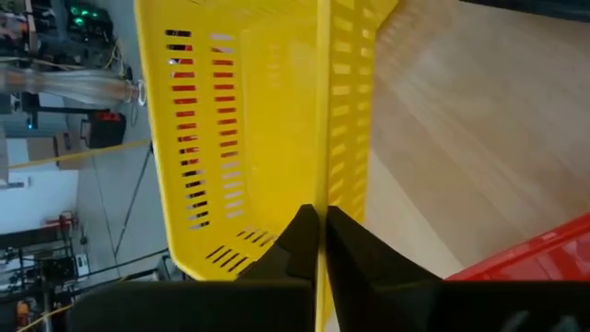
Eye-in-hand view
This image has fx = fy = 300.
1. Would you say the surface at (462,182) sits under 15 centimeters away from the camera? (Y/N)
N
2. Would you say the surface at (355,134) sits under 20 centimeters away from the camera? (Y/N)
Y
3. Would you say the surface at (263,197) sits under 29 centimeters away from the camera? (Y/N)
Y
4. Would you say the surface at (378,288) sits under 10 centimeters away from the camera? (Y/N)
Y
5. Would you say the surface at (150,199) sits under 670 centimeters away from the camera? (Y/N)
Y
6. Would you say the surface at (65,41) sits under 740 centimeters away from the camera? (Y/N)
Y
